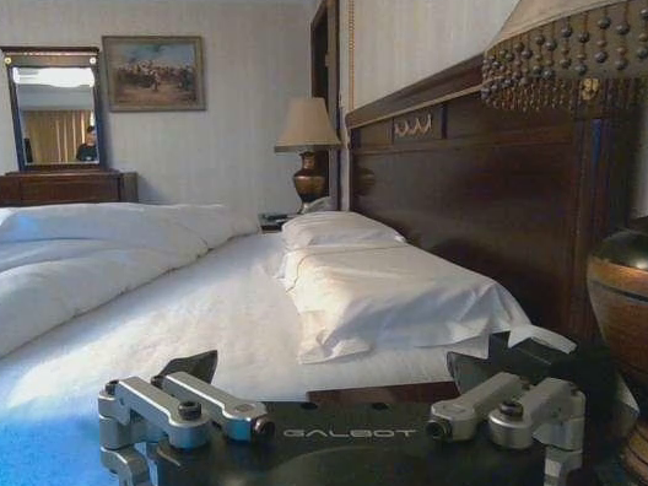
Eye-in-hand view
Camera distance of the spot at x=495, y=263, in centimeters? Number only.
116.9
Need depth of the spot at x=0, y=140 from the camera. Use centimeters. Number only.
386.9
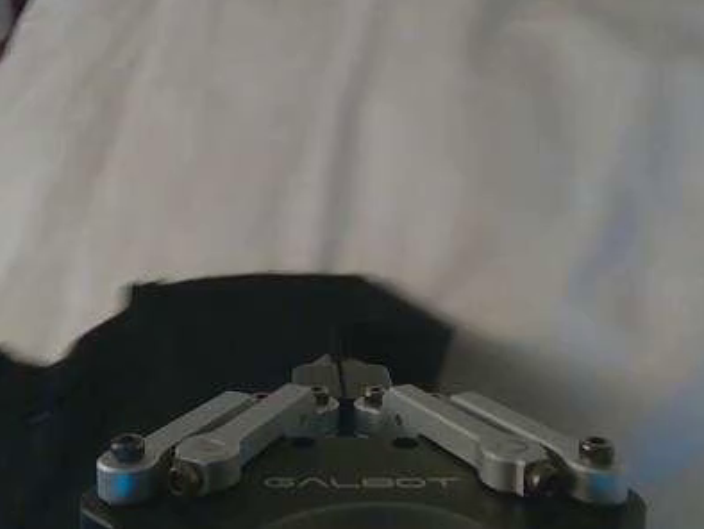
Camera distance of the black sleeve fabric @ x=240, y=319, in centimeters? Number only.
41.9
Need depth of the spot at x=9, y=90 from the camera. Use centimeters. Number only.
105.3
